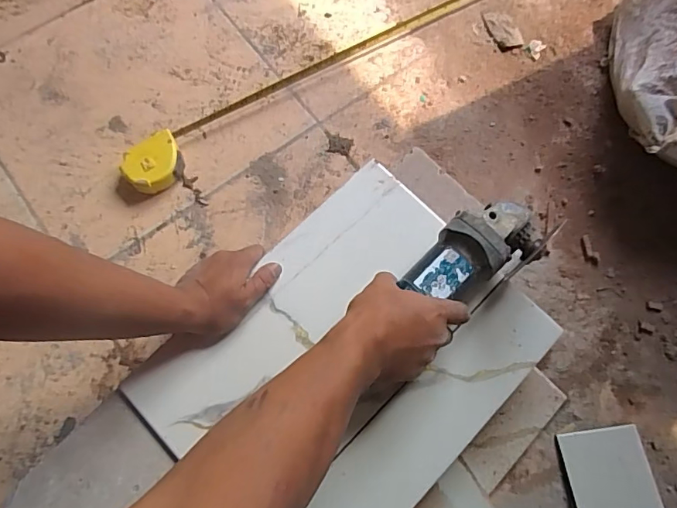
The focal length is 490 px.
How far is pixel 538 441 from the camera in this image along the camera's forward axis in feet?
1.962

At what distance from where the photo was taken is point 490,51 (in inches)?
30.30

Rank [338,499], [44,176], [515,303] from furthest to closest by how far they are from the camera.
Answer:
[44,176] > [515,303] > [338,499]

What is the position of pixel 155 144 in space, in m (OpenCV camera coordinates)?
(-0.251, -0.151, 0.684)

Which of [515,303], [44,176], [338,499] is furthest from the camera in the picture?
[44,176]

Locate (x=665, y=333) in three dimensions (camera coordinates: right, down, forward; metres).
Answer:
(0.431, 0.105, 0.632)

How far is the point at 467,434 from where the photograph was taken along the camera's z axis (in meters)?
0.522

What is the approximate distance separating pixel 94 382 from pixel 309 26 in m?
0.607

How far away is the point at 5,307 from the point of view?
0.364m

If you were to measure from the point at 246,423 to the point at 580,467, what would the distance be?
1.507ft

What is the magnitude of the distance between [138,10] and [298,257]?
51.5cm

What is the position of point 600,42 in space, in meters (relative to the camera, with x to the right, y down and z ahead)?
(0.416, -0.335, 0.763)

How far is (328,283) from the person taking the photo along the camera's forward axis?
0.572 m

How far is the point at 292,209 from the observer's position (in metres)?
0.690

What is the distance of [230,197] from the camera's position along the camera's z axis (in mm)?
696

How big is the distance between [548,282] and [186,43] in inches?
25.45

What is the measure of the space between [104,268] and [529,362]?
0.446 meters

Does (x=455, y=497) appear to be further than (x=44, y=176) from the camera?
No

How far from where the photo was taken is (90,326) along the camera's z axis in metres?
0.439

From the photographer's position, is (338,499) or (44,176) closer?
(338,499)

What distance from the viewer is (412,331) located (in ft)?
1.469

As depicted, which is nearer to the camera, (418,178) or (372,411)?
(372,411)

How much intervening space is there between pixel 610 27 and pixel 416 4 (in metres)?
0.311
